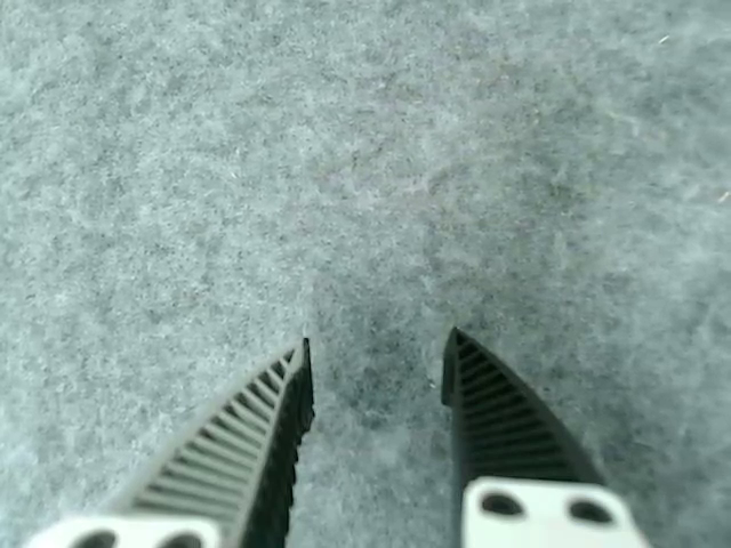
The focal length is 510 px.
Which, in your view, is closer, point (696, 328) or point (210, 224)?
point (696, 328)

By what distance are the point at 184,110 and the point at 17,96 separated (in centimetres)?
6.8

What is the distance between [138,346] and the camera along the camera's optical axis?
152mm

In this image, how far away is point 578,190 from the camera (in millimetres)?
138

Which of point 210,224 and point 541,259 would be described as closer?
point 541,259

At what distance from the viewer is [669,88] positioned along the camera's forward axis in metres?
0.140

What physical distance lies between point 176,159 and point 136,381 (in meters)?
0.070

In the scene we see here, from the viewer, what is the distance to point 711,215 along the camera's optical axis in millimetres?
130

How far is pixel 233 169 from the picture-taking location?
0.527 ft

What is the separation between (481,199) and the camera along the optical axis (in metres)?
0.143

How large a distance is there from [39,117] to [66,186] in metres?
0.032

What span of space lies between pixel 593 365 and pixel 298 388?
0.237ft

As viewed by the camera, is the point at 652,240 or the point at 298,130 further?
the point at 298,130

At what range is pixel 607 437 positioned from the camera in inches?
4.83

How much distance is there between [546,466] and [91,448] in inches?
4.95

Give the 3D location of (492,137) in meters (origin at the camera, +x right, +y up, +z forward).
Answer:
(0.037, 0.039, 0.147)

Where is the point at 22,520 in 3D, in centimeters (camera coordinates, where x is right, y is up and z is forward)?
(-9.7, -7.0, 14.6)

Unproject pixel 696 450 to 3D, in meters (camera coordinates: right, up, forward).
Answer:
(0.077, -0.040, 0.118)

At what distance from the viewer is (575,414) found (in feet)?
0.411

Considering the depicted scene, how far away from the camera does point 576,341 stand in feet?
0.424

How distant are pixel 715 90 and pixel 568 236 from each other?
0.184ft
